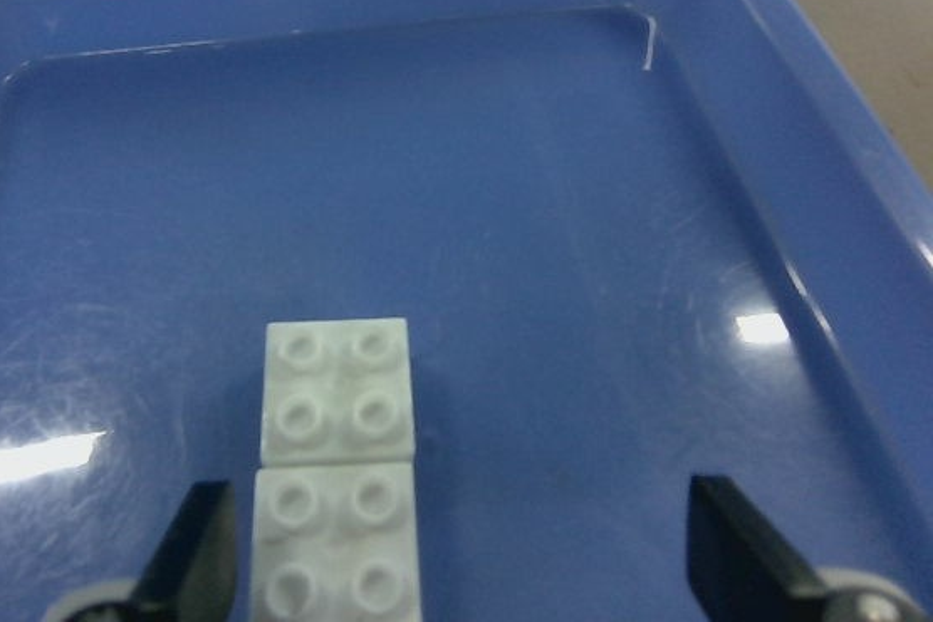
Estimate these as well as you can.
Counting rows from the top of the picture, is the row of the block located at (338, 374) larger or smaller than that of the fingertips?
smaller

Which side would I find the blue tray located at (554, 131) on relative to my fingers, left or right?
right

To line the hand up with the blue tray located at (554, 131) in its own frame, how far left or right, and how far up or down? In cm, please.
right 3.6 cm, then up 7.8 cm

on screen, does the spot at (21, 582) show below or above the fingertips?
below

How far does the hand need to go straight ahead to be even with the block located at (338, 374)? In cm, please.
1.7 cm

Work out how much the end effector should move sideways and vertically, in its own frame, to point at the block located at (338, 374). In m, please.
left 0.026 m, then up 0.023 m

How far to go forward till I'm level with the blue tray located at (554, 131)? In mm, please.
90 mm

